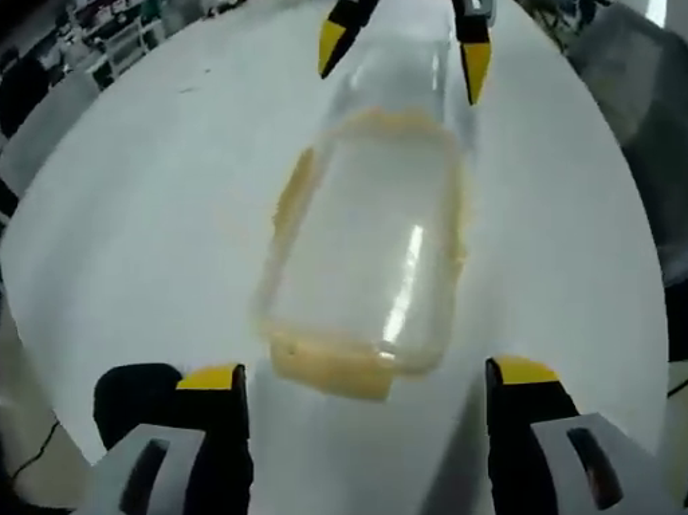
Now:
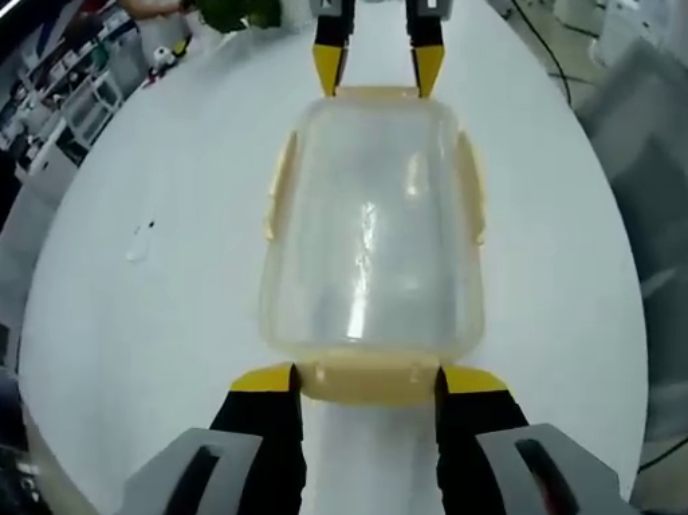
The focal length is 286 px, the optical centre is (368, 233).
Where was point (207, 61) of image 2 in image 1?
[265, 7]
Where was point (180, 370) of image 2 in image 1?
[196, 140]
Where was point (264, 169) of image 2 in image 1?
[315, 43]
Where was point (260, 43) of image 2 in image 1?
out of view
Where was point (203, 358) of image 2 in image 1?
[224, 127]
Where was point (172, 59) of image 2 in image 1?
[234, 1]
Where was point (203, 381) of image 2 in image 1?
[216, 142]
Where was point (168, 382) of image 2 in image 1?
[177, 152]
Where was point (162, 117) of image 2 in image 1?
[224, 30]
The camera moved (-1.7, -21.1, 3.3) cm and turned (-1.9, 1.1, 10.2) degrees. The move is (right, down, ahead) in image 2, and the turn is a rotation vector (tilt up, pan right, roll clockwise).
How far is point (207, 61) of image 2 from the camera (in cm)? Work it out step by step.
Match in image 1: (265, 7)
Lens distortion: too large to triangulate
Estimated depth ≈ 58.3 cm
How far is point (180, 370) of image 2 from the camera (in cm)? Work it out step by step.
Match in image 1: (196, 140)
Lens distortion: too large to triangulate
Estimated depth ≈ 21.5 cm
